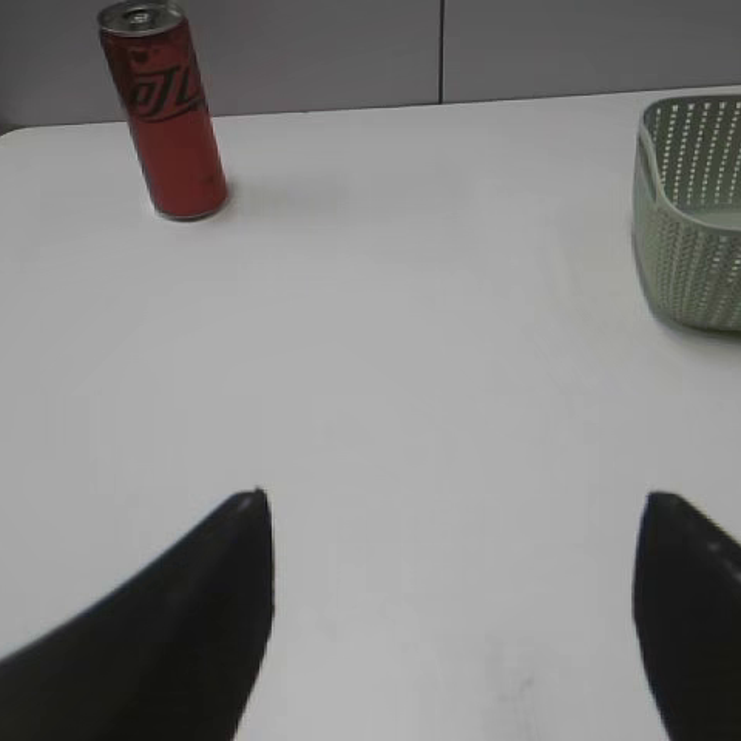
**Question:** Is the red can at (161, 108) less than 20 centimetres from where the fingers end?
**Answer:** No

